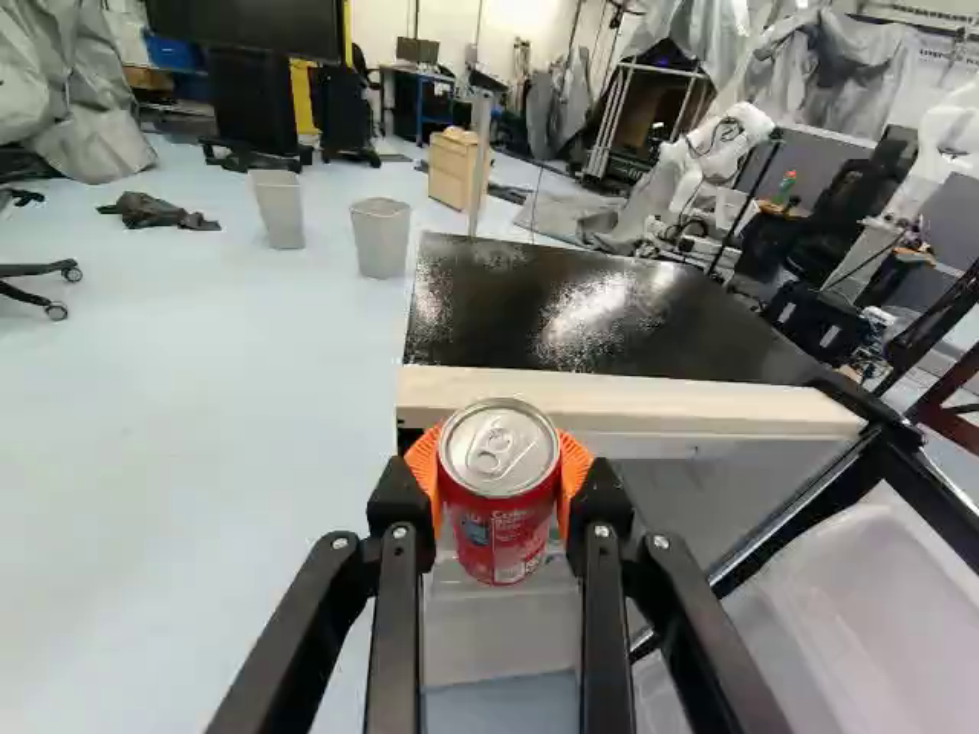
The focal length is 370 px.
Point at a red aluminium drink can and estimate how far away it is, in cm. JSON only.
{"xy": [497, 444], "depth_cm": 17.1}
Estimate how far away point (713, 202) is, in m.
2.346
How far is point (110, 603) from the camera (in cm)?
73.1
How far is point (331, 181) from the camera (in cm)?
360.7
